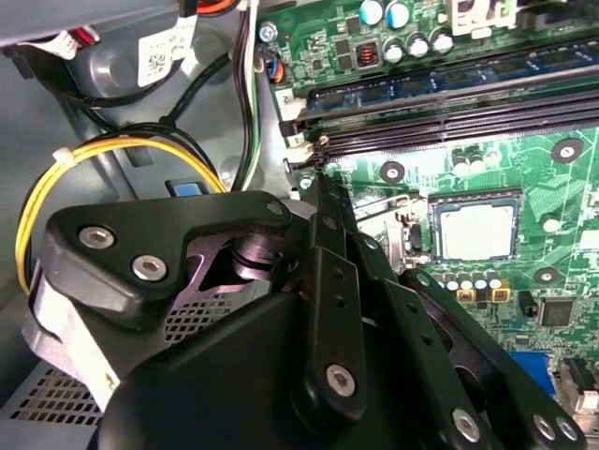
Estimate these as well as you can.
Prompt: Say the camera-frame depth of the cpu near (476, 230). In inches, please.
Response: 7.3

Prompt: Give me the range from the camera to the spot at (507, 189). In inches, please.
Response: 6.9

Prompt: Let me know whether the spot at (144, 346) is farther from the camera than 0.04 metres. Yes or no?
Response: Yes

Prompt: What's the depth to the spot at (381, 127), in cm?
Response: 16.6

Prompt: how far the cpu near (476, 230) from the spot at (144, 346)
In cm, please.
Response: 16.6

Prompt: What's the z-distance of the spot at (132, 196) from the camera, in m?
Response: 0.232

